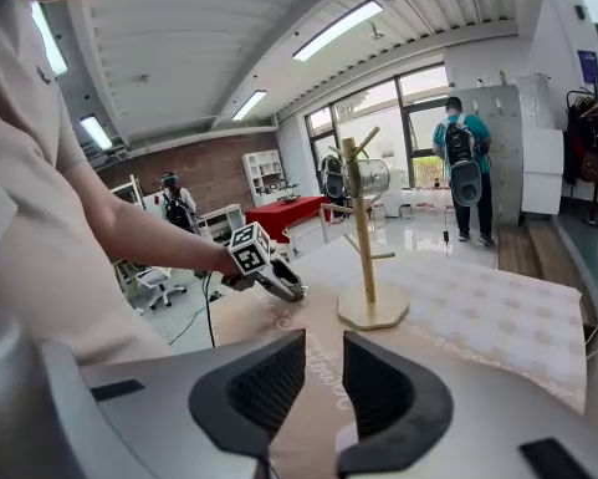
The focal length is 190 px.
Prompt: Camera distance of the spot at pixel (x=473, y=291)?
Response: 0.29m

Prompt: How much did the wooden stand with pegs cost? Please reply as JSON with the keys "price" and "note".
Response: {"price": null, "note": "The price can't be told from the photo."}

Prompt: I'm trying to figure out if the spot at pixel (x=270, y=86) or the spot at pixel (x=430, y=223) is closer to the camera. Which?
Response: the spot at pixel (x=430, y=223)

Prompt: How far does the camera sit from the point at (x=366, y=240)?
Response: 0.32m

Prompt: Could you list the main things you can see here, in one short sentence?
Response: I can see a wooden stand with pegs on a table with a checked cloth, gripper jaws, a black and white patterned cube, people wearing backpacks, a white shelf, and large windows.

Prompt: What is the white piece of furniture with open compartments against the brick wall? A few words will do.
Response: A white shelf unit

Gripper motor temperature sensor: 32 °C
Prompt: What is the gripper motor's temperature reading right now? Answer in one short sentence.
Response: The gripper motor temperature reads 32 °C.

